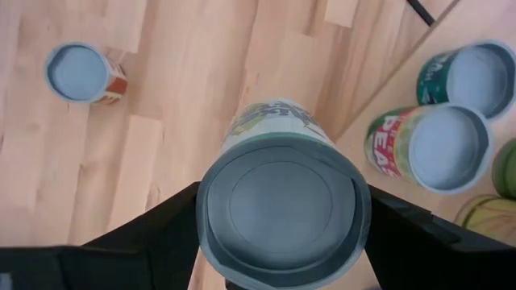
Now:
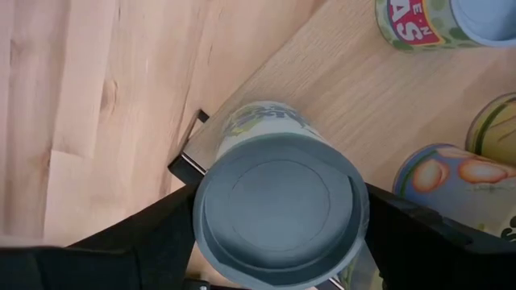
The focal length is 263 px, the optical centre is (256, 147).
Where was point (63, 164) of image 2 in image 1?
hidden
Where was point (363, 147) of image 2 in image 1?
hidden
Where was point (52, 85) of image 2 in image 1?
[109, 196]
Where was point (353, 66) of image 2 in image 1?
hidden
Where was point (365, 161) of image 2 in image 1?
hidden
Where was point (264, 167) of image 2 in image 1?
moved
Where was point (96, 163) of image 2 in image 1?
hidden
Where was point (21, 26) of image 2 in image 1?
[90, 154]
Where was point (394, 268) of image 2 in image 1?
on the gripper
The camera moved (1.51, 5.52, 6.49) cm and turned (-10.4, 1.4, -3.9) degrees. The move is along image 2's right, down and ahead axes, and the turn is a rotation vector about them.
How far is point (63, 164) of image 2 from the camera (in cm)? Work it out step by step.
In image 1: hidden, so can't triangulate
Estimated depth ≈ 30.8 cm
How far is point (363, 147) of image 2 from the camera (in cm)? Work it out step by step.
In image 1: hidden, so can't triangulate
Estimated depth ≈ 19.3 cm
